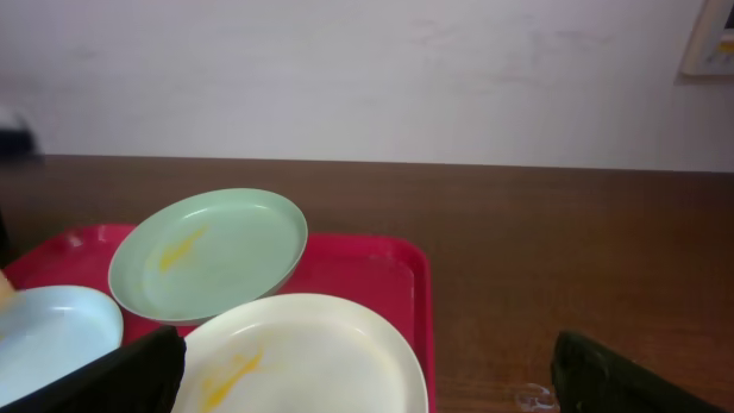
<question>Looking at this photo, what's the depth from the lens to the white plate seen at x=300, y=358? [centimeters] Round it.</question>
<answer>29 cm.</answer>
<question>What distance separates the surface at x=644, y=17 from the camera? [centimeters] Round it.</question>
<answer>50 cm.</answer>
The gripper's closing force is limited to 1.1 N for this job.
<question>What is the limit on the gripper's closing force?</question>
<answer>The closing force is limited to 1.1 N.</answer>
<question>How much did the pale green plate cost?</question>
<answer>Can't tell from the photo.</answer>
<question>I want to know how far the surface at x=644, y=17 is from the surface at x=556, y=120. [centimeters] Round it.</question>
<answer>16 cm.</answer>
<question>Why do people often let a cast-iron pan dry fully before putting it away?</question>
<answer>Leftover water can make the iron rust.</answer>
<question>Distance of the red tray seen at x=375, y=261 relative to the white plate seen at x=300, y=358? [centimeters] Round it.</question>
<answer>14 cm.</answer>
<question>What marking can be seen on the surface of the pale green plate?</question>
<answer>A yellow smear</answer>
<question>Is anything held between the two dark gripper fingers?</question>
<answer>No, the gripper fingers are open and hold nothing.</answer>
